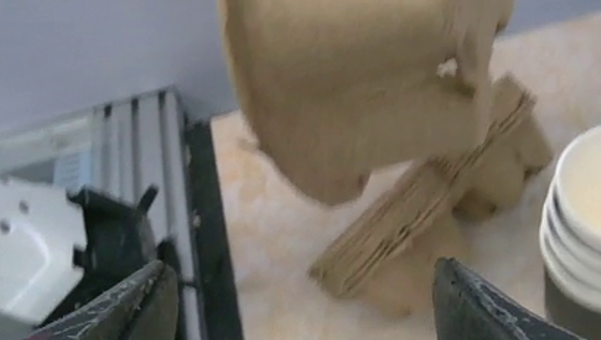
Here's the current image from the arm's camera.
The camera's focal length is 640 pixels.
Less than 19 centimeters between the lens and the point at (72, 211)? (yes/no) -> No.
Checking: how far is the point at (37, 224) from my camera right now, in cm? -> That's 34.4 centimeters.
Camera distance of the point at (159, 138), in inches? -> I'd estimate 25.4 inches.
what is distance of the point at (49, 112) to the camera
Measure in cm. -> The camera is 68.0 centimeters from the point at (49, 112).
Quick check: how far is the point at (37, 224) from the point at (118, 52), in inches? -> Looks like 13.4 inches.
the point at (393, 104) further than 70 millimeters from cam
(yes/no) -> Yes.
